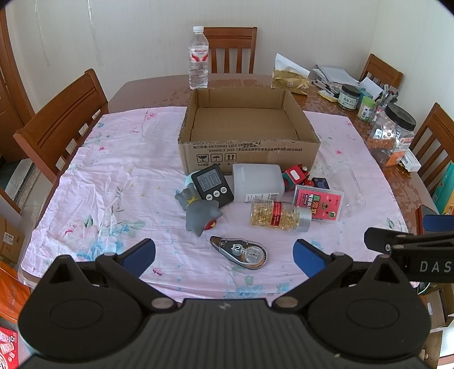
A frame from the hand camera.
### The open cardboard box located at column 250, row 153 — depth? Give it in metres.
0.36 metres

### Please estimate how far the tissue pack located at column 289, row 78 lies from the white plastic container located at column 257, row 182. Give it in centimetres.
48 centimetres

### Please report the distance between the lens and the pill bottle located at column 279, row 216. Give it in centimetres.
29 centimetres

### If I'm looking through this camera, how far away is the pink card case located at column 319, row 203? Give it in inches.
13 inches

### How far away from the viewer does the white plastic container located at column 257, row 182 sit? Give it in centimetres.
33 centimetres

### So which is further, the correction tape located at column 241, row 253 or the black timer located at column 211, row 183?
the black timer

